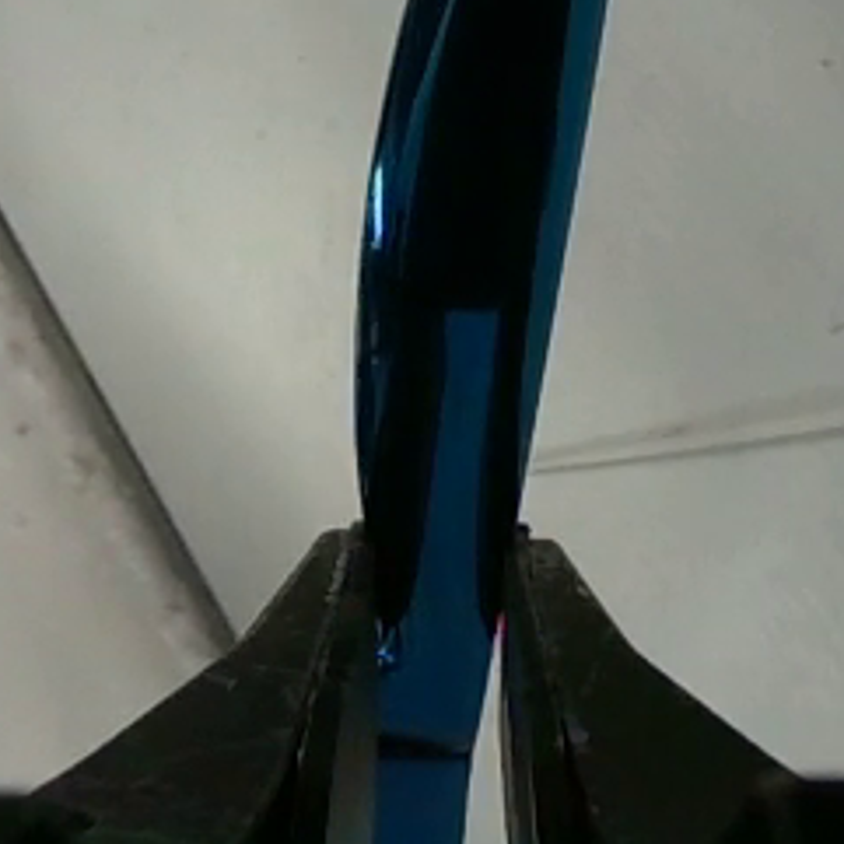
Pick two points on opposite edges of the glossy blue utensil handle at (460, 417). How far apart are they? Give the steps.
True size ≈ 1.6 cm
Endpoints: (360, 400), (529, 429)
Size in the image = sqrt((529 - 360)^2 + (429 - 400)^2) = 171 px
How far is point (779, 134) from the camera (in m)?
0.23
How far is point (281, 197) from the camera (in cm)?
32.6
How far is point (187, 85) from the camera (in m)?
0.34
